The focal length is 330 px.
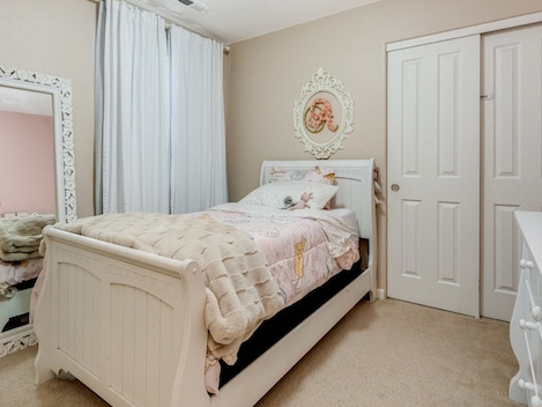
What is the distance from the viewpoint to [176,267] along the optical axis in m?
1.06

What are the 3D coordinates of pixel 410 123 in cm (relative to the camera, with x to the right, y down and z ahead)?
(111, -66, 273)

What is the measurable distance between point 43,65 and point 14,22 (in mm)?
285

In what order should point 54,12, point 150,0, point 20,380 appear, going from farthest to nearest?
point 150,0 → point 54,12 → point 20,380

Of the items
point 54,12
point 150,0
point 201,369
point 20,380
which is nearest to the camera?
point 201,369

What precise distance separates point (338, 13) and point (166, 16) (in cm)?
155

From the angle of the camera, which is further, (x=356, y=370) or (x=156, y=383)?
(x=356, y=370)

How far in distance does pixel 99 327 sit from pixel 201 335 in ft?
1.88

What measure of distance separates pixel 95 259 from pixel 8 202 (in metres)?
1.05

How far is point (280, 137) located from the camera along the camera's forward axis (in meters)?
3.33

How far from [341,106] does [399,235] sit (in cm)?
120

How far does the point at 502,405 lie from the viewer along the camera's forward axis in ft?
5.59

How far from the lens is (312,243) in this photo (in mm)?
1982

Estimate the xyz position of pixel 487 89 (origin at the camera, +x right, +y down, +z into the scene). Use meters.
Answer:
(1.54, -0.83, 2.48)

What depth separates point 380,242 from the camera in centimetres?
294

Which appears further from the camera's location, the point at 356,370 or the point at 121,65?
the point at 121,65

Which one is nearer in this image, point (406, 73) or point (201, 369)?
point (201, 369)

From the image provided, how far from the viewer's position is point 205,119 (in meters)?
3.21

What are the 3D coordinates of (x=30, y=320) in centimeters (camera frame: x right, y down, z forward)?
(-146, 70, 191)

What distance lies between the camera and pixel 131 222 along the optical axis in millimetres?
1572

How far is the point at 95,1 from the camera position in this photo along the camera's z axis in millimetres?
2257

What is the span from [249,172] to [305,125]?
833 mm

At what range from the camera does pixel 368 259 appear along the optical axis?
2.87 metres
